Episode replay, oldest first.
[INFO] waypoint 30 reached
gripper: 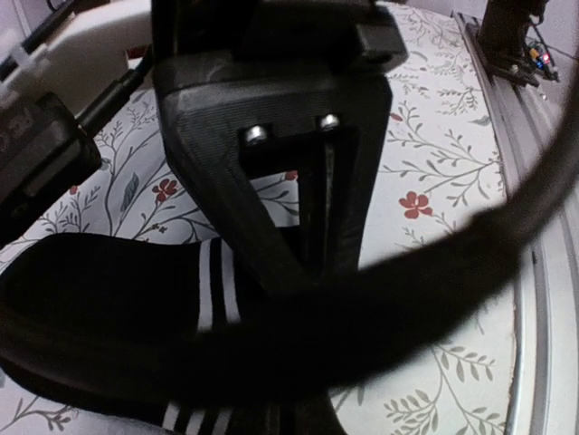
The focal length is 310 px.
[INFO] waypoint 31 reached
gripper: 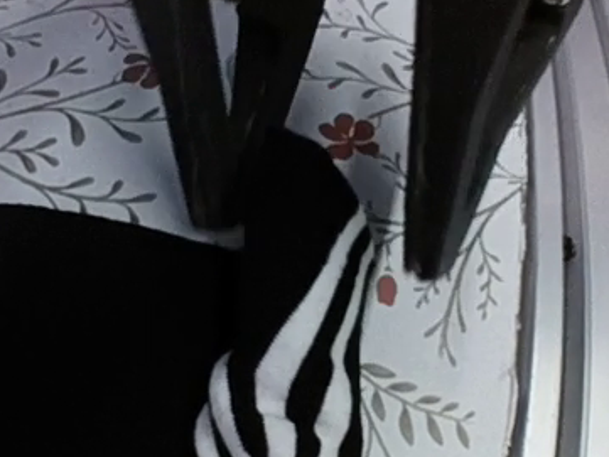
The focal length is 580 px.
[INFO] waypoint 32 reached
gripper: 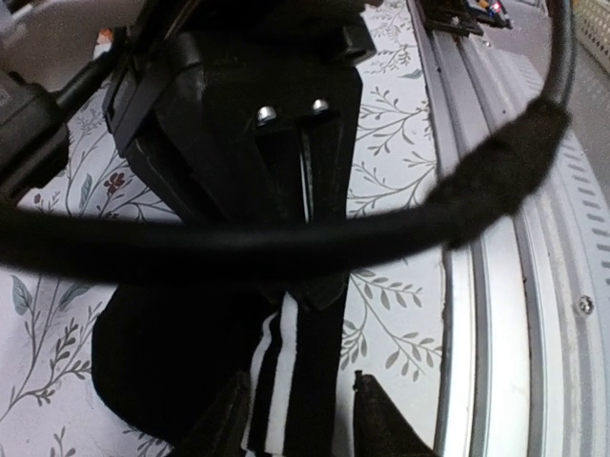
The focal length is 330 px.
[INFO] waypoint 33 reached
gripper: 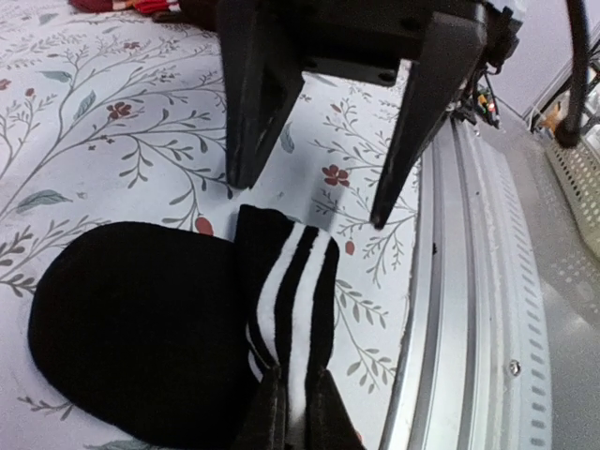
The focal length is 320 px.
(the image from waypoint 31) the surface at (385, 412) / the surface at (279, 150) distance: 6.4 cm
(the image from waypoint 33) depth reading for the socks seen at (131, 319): 9.3 cm
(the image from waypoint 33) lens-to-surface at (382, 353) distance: 12.6 cm
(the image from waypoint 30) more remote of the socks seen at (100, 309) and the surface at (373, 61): the socks seen at (100, 309)
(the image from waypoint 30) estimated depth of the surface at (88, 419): 8.4 cm
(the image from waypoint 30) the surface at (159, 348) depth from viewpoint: 10.2 cm
